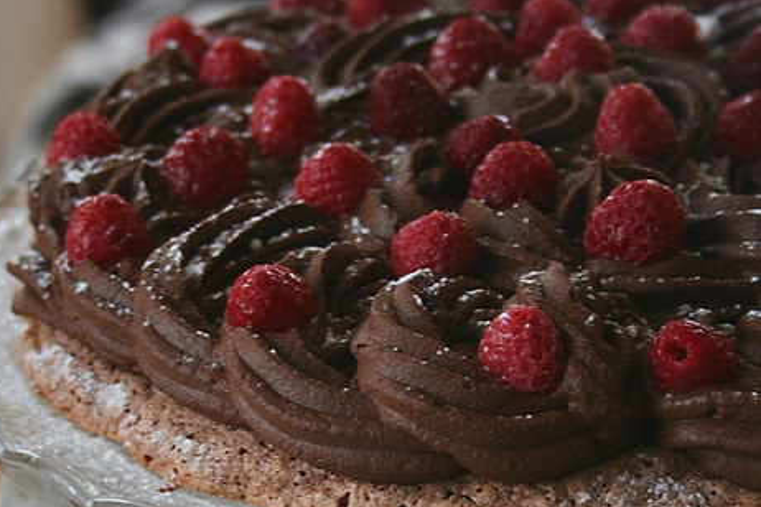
* **more distant of point [681, 50] / point [452, 234]:** point [681, 50]
* **more distant of point [5, 348] / the piped chocolate cream rosette at [486, 400]:** point [5, 348]
* **point [205, 285] depth estimate (metres):** 0.52
* **point-to-point distance point [205, 285]–the piped chocolate cream rosette at [486, 400] (metres):** 0.09
